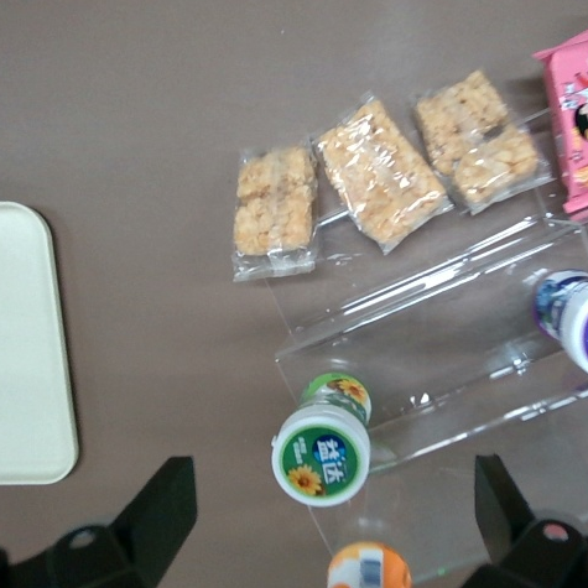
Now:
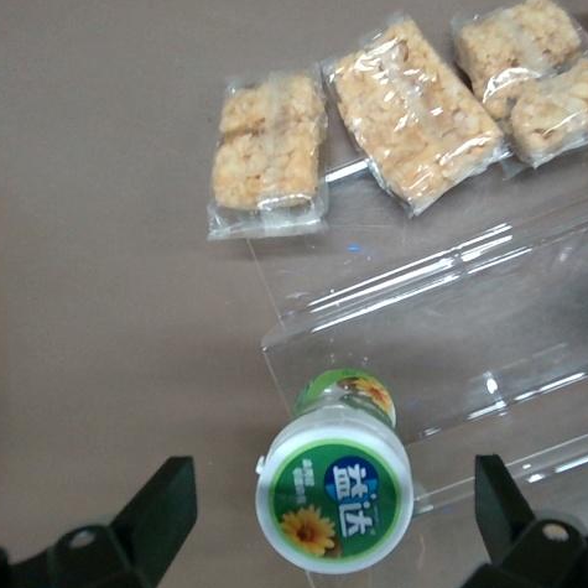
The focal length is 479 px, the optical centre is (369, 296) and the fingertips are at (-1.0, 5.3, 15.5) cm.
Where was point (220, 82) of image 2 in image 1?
[236, 151]
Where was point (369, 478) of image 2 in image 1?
[340, 447]
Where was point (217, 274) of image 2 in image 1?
[242, 299]
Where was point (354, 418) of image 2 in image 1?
[331, 411]
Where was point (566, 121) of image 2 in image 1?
[493, 181]
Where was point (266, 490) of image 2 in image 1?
[278, 456]
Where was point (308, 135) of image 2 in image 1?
[302, 198]
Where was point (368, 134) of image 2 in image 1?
[348, 191]
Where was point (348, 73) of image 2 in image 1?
[331, 144]
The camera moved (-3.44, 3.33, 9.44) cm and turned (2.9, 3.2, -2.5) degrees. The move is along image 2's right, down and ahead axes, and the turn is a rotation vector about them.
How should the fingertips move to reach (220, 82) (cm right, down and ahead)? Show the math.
Match in image 1: (236, 151)
Lens distortion: small
Without the rotation = (236, 151) rotated by (-2.9, -3.2, 2.5) degrees = (215, 169)
Disparity in y = 169 - 82 = 87 px
Pixels from centre = 169 - 296 = -127 px
Depth = (focal length * move down - pixels from centre * move ahead) / disparity = (479 * 3.33 - (-127) * 9.44) / 87 = (1595.07 - (-1198.88)) / 87 = 2793.95 / 87 = 32.1 cm
Right of the camera: about -10.1 cm
Down from the camera: about -14.6 cm
Offset = (right, down, depth) - fingertips = (-10.1, -14.6, 32.1) - (-1.0, 5.3, 15.5) = (-9.1, -19.9, 16.6) cm
Would the fingertips close on that exact spot? no
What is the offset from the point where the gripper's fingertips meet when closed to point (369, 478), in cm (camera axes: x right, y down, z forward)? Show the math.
Match in image 1: (340, 447)
Lens distortion: small
Without the rotation = (340, 447) rotated by (-2.9, -3.2, 2.5) degrees = (305, 473)
Disparity in x = 305 - 369 = -64 px
Pixels from centre = 305 - 369 = -64 px
Depth = (focal length * move right - pixels from centre * move ahead) / disparity = (479 * (-3.44) - (-64) * 9.44) / (-64) = (-1647.76 - (-604.16)) / (-64) = -1043.6 / (-64) = 16.3 cm
Right of the camera = (x - centre x) * depth / focal length = (369 - 369) * 16.3 / 479 = 0.0 cm
Down from the camera = (y - centre y) * depth / focal length = (478 - 296) * 16.3 / 479 = 6.2 cm
Offset = (right, down, depth) - fingertips = (0.0, 6.2, 16.3) - (-1.0, 5.3, 15.5) = (1.0, 0.9, 0.8) cm
Would the fingertips close on that exact spot? maybe
